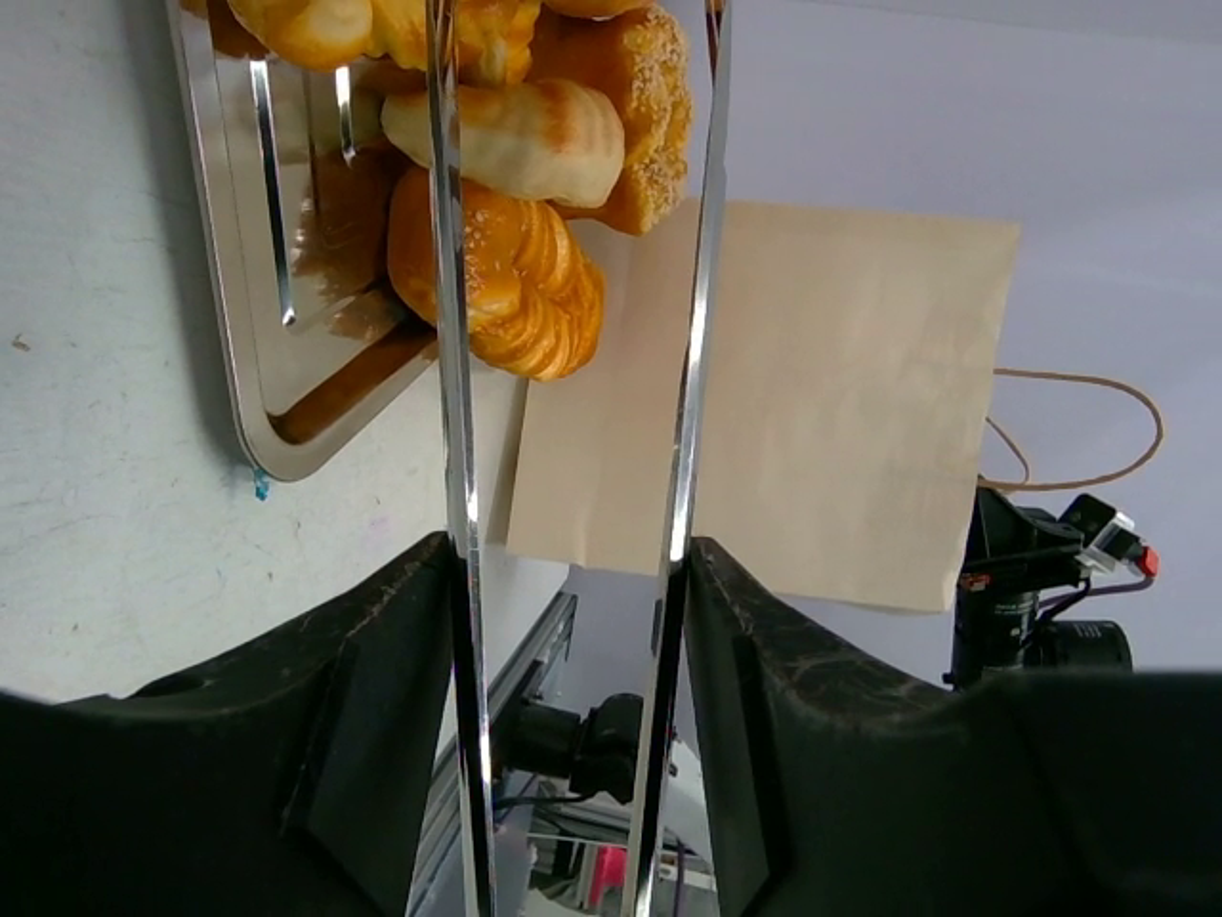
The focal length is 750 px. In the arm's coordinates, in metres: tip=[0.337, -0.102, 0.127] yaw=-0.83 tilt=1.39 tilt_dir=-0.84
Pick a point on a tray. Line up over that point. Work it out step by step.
Tray: at (325, 344)
Going straight down, the gripper lands at: (68, 469)
Offset right in the image ≈ 0.096 m
Offset up in the image ≈ -0.050 m, after correcting for the viewing angle (in raw pixels, the point is above the landing spot)
Image right, in the arm's axes = (cos(yaw), sin(yaw)) = (cos(-0.83), sin(-0.83)) = (0.675, -0.738)
Image up, in the arm's axes = (-sin(yaw), cos(yaw)) = (0.738, 0.675)
Move = offset right × image right + offset up × image up = 0.096 × (0.675, -0.738) + (-0.050) × (0.738, 0.675) = (0.028, -0.105) m
Target = tip + move = (0.337, -0.102) + (0.028, -0.105) = (0.365, -0.207) m
Length of the move = √(0.028² + (-0.105)²) = 0.109 m
Lined up already (within 0.02 m)? 0.109 ≥ 0.02, so no
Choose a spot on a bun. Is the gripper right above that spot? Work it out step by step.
Bun: at (631, 56)
Going straight down, the gripper lands at: (68, 469)
Offset right in the image ≈ 0.293 m
Offset up in the image ≈ -0.029 m, after correcting for the viewing angle (in raw pixels, the point is above the landing spot)
Image right, in the arm's axes = (cos(yaw), sin(yaw)) = (cos(-0.83), sin(-0.83)) = (0.675, -0.738)
Image up, in the arm's axes = (-sin(yaw), cos(yaw)) = (0.738, 0.675)
Move = offset right × image right + offset up × image up = 0.293 × (0.675, -0.738) + (-0.029) × (0.738, 0.675) = (0.176, -0.236) m
Target = tip + move = (0.337, -0.102) + (0.176, -0.236) = (0.513, -0.338) m
Length of the move = √(0.176² + (-0.236)²) = 0.294 m
Lined up (within 0.02 m)? 0.294 ≥ 0.02, so no
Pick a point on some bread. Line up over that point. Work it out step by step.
Bread: at (554, 325)
Going straight down, the gripper lands at: (68, 469)
Offset right in the image ≈ 0.206 m
Offset up in the image ≈ -0.126 m, after correcting for the viewing angle (in raw pixels, the point is above the landing spot)
Image right, in the arm's axes = (cos(yaw), sin(yaw)) = (cos(-0.83), sin(-0.83)) = (0.675, -0.738)
Image up, in the arm's axes = (-sin(yaw), cos(yaw)) = (0.738, 0.675)
Move = offset right × image right + offset up × image up = 0.206 × (0.675, -0.738) + (-0.126) × (0.738, 0.675) = (0.046, -0.237) m
Target = tip + move = (0.337, -0.102) + (0.046, -0.237) = (0.383, -0.339) m
Length of the move = √(0.046² + (-0.237)²) = 0.241 m
Lined up already (within 0.02 m)? 0.241 ≥ 0.02, so no
